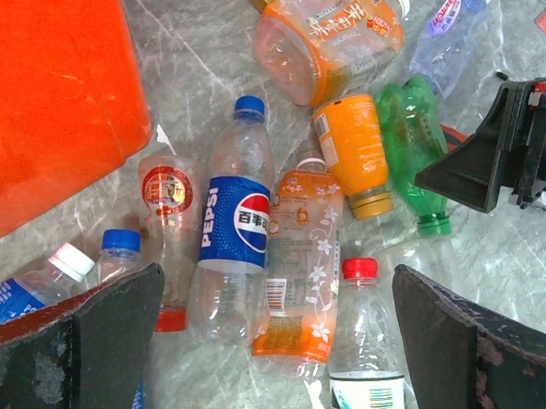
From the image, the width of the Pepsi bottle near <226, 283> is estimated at 5cm.
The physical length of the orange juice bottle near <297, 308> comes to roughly 20cm.
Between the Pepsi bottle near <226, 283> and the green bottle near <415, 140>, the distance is 23cm.
